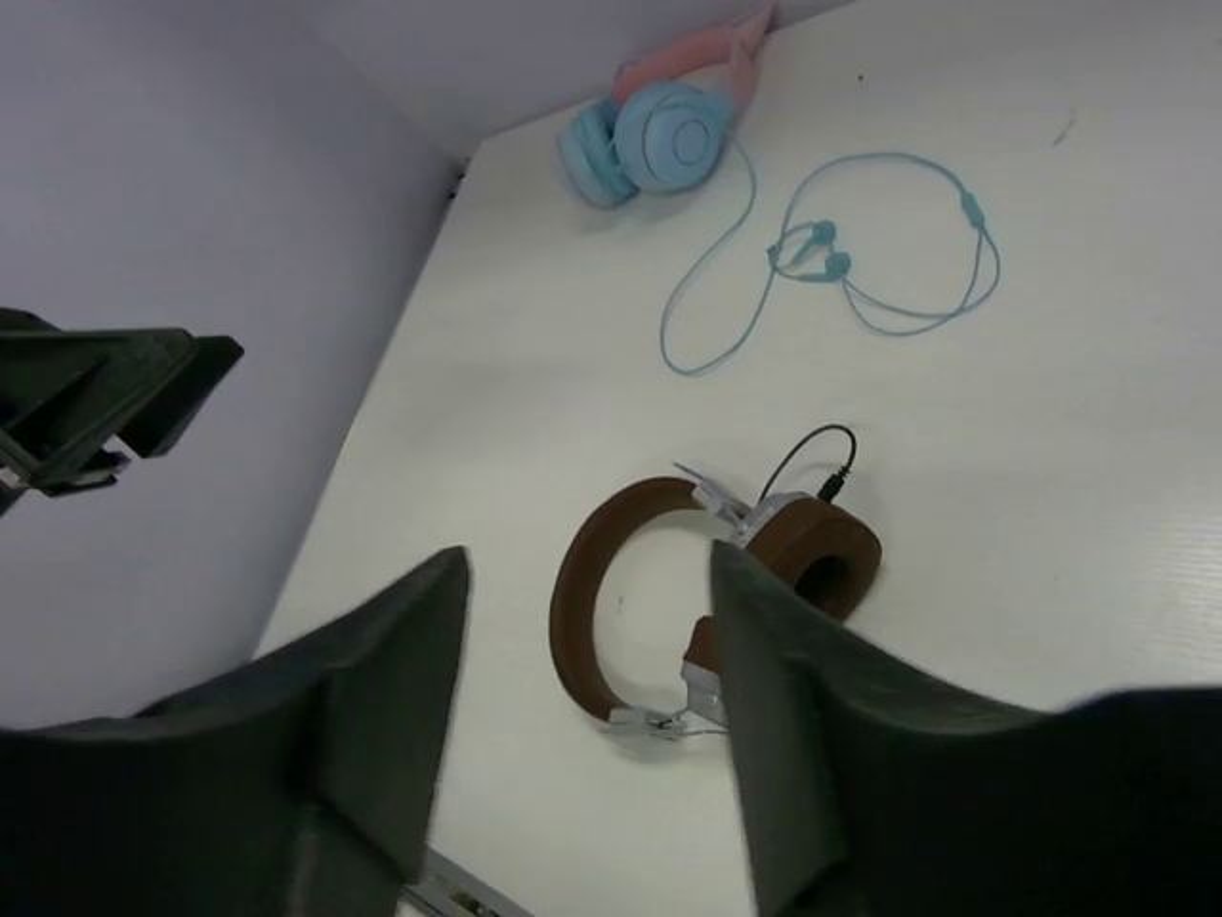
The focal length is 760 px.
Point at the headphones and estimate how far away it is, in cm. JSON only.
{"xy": [652, 138], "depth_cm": 57.0}
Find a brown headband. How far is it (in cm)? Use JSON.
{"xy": [821, 549], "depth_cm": 35.7}
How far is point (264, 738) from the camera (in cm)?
6.6
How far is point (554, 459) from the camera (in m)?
0.587
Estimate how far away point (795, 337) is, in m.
0.491
